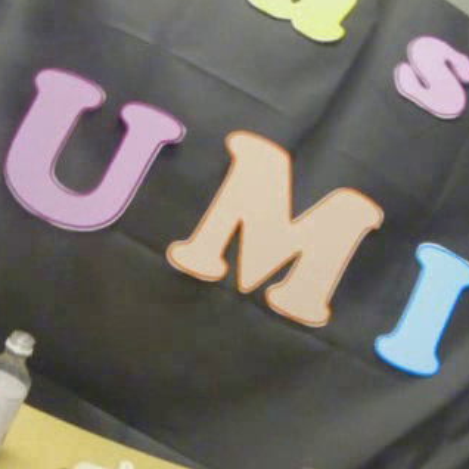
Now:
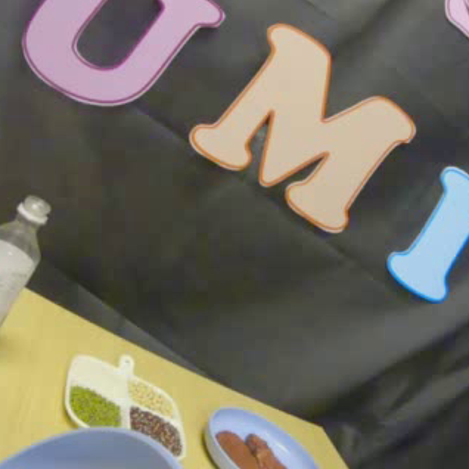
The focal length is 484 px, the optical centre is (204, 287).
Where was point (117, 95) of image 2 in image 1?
[96, 219]
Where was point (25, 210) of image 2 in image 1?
[12, 344]
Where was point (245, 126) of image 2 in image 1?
[217, 237]
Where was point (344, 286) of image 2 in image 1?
[336, 374]
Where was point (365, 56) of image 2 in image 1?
[323, 149]
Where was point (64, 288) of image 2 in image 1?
[65, 402]
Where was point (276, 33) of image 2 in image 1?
[235, 140]
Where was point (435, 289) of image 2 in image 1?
[427, 364]
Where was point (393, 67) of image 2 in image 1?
[352, 153]
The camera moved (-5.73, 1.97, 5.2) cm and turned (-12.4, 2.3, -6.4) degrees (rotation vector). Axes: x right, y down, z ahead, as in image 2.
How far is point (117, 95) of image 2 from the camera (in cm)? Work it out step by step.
Same point in image 1: (96, 219)
Lens distortion: too large to triangulate
Depth ≈ 74.5 cm
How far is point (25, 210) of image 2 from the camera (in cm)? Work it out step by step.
Same point in image 1: (12, 344)
Lens distortion: too large to triangulate
Depth ≈ 43.8 cm
